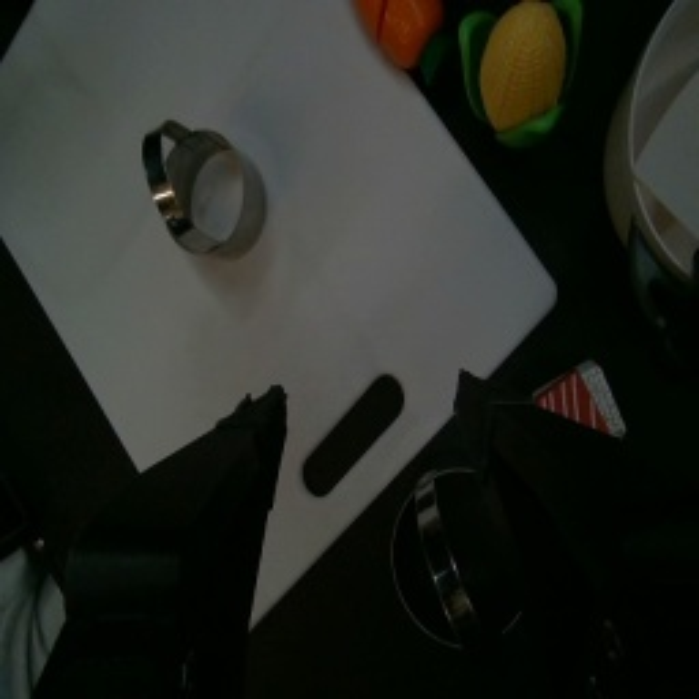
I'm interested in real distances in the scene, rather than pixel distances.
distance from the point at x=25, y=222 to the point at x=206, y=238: 19.6 cm
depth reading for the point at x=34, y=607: 35.7 cm
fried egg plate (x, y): no fried egg plate visible
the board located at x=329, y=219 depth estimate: 28.2 cm
